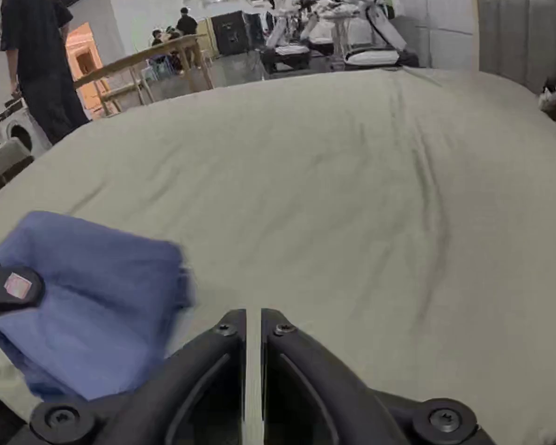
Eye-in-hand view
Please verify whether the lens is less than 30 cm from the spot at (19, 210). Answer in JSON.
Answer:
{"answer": false}
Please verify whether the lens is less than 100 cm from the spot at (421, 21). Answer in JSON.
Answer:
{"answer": false}
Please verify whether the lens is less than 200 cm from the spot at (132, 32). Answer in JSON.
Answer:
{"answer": false}
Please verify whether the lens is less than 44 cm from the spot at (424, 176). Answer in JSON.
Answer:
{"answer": true}
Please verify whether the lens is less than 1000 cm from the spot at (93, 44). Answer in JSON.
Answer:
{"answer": true}
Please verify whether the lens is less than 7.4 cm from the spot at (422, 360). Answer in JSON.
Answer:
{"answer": false}
